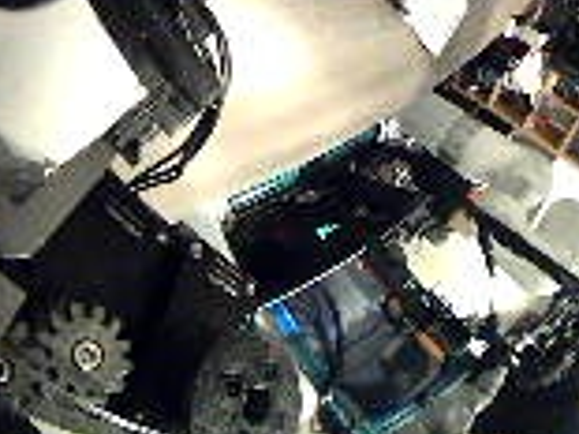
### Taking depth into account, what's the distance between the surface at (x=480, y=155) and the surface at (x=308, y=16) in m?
Approximately 0.397 meters

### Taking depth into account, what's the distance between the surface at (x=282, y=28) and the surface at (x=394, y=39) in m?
Approximately 0.144 meters

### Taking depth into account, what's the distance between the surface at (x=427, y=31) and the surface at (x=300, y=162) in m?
Approximately 0.206 meters

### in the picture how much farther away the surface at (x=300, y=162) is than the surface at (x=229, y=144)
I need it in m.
Approximately 0.083 meters

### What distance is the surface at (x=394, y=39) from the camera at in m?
Approximately 0.242 meters

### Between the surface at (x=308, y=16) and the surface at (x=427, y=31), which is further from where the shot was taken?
The surface at (x=427, y=31)

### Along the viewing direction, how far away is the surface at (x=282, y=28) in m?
Approximately 0.168 meters

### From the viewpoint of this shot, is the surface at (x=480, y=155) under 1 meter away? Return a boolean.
True

